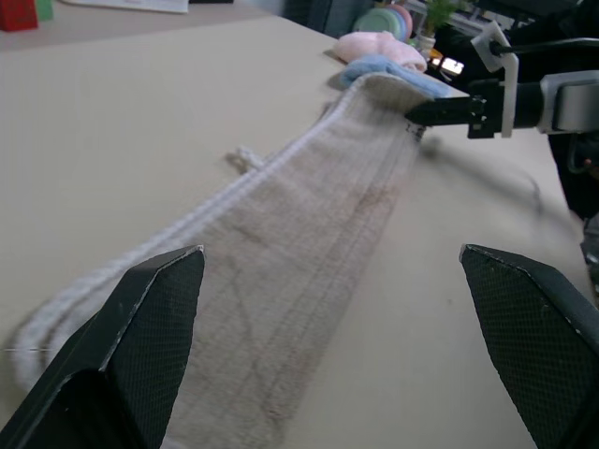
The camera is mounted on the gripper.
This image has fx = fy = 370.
quick q: the surface at column 406, row 339 farther from cam than the surface at column 207, row 196? True or false?
false
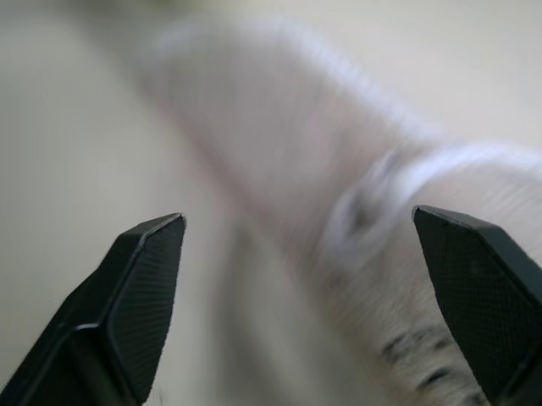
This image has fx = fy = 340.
quick q: the surface at column 283, row 388 farther from cam than the surface at column 518, row 335? True or false?
true
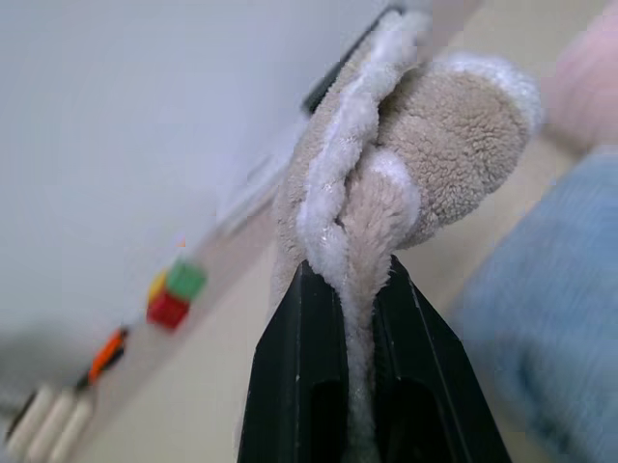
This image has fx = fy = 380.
quick q: the surface at column 523, row 225 farther from cam than the surface at column 582, row 52? True or false?
false
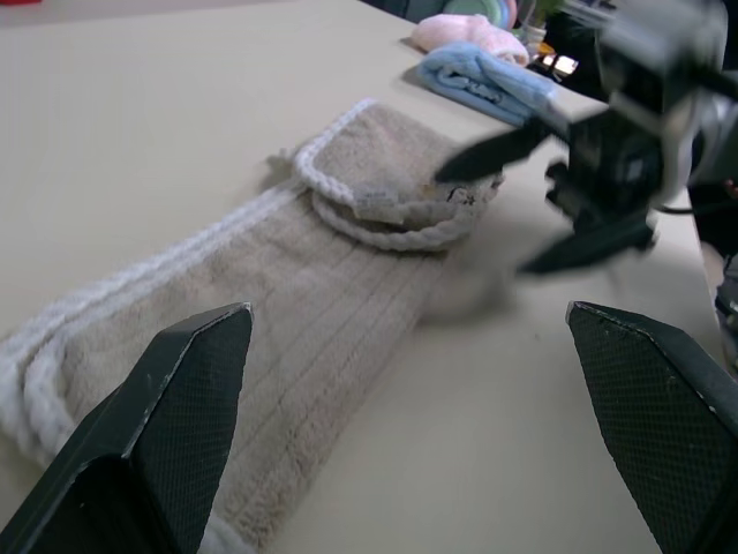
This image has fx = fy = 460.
quick q: the surface at column 706, row 495 farther from cam than the surface at column 280, row 538? True or false?
false
